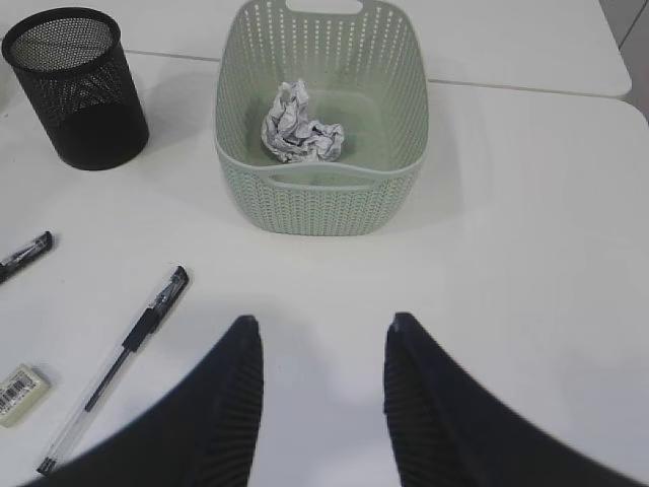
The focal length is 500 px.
Cutting the print down the middle and keeping only the left piece, would you still have most of the pen holder near (x=64, y=53)?
(1) no
(2) yes
Answer: 2
Mirror this picture across its vertical midline: is the pen holder near (x=64, y=53) now left or right of centre?
(1) left
(2) right
Answer: 2
